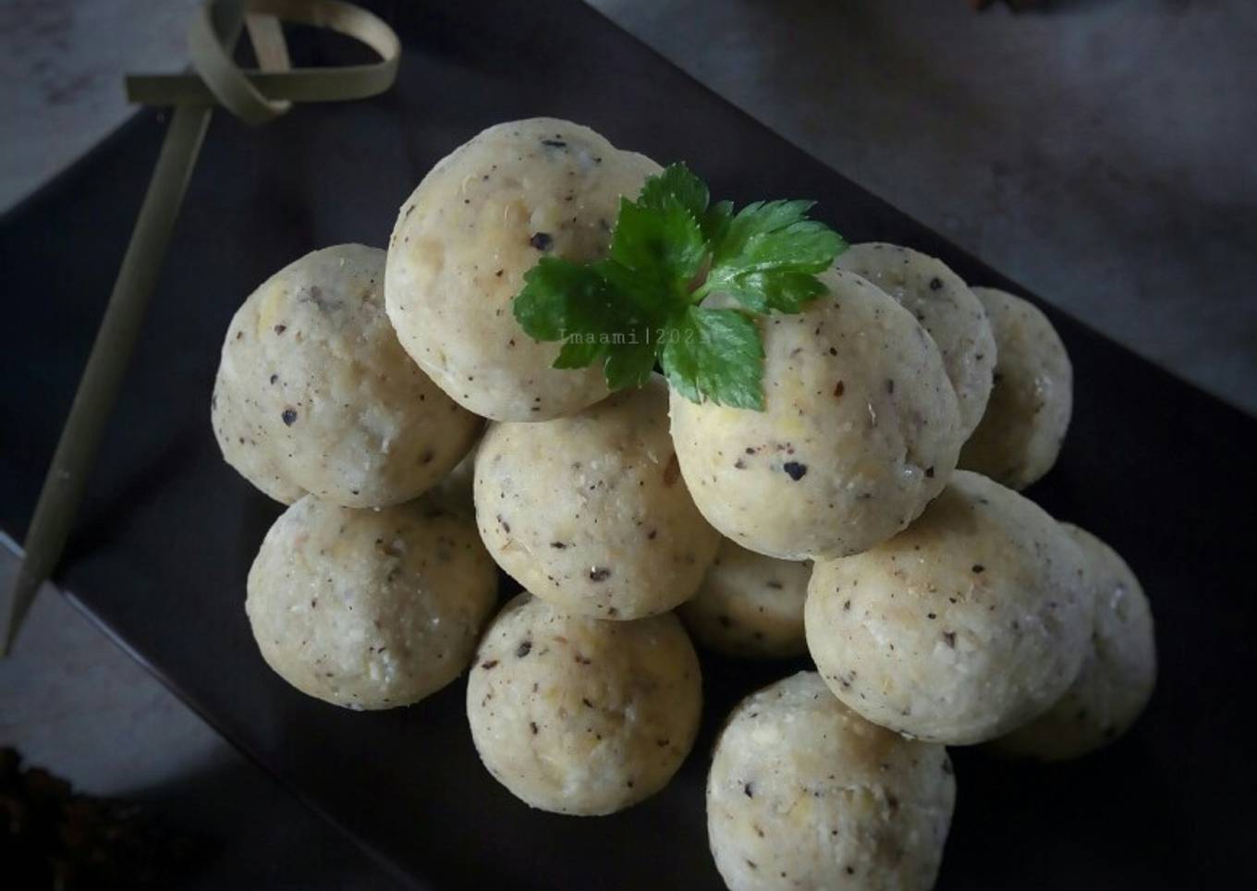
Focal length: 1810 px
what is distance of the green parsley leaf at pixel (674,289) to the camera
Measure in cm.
18.6 cm

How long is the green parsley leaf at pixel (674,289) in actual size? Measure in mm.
34 mm

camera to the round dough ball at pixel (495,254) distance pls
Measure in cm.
18.9 cm

